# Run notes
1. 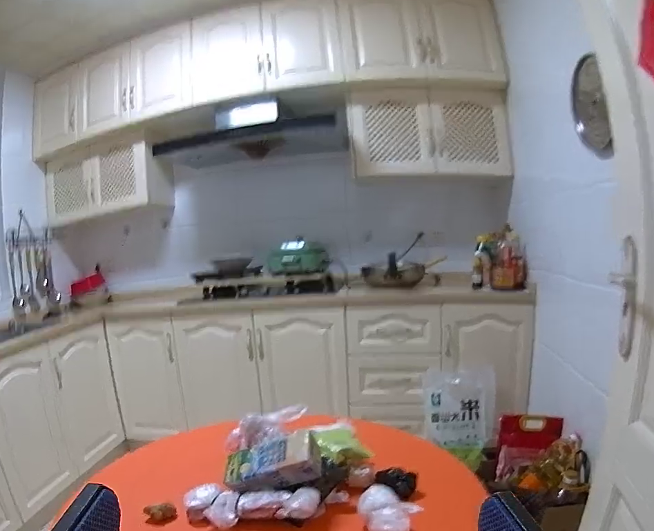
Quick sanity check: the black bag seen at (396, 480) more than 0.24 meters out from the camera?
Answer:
yep
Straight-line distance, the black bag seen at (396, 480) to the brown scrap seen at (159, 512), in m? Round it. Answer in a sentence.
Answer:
They're about 0.3 meters apart.
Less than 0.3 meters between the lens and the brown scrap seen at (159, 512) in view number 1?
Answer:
nope
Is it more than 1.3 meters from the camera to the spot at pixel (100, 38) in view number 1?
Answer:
yep
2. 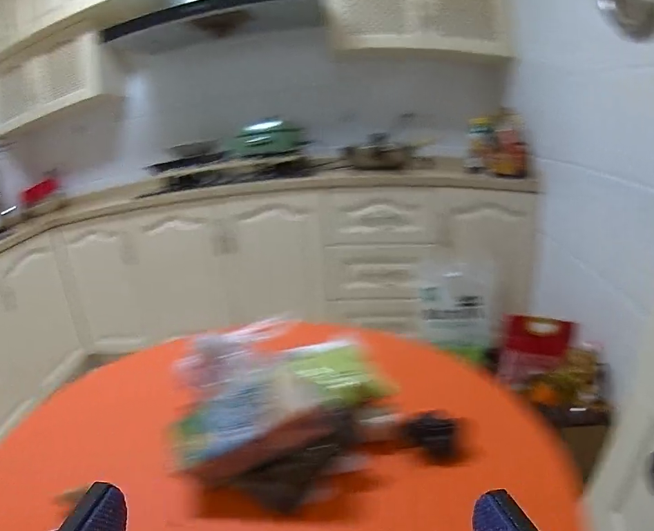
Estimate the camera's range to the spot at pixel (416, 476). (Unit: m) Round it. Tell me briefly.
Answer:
Looks like 0.3 meters.
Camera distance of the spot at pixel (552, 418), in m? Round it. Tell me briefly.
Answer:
Roughly 1.0 meters.
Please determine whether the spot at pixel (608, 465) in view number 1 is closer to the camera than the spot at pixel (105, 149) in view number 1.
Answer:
yep
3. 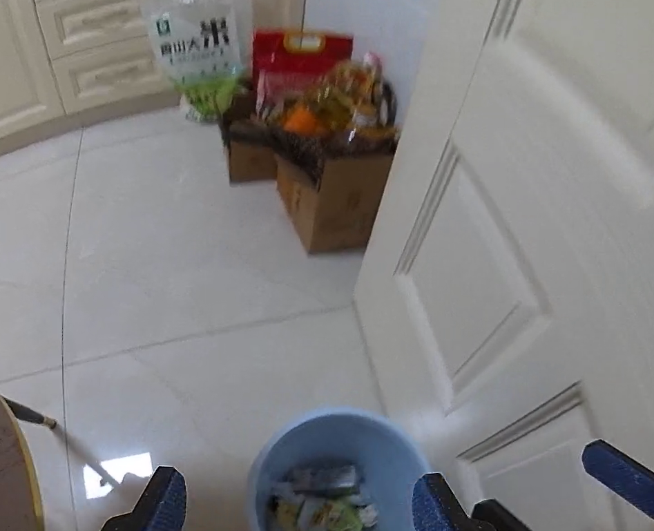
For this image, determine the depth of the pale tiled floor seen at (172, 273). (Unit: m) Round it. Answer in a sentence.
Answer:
I'd say 1.0 meters.
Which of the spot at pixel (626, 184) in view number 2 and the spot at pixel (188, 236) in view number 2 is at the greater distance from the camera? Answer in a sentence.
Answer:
That's the spot at pixel (188, 236) in view number 2.
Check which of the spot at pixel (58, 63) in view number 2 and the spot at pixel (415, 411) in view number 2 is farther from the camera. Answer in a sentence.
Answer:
The spot at pixel (58, 63) in view number 2, it's more distant.
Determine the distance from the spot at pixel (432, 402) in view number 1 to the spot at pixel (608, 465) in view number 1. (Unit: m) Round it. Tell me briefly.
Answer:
Straight line: 1.0 meters.
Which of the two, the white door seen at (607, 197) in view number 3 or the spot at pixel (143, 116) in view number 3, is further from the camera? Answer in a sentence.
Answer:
It would be the spot at pixel (143, 116) in view number 3.
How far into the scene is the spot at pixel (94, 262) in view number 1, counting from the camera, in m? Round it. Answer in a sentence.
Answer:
That's 2.6 meters.
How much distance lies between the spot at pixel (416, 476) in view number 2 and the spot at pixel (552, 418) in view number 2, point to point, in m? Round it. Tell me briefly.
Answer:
Somewhere around 0.9 meters.
